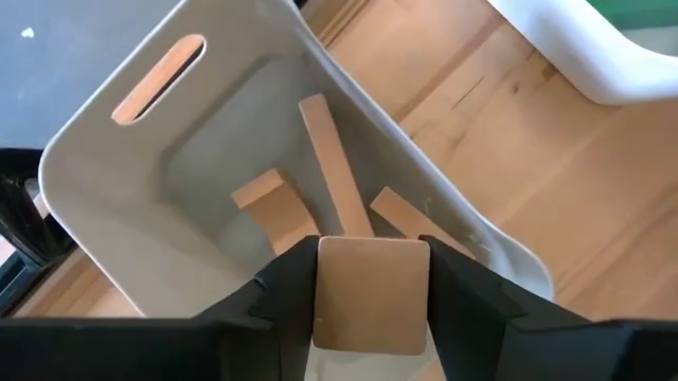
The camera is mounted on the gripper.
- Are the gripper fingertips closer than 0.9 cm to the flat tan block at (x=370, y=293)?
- No
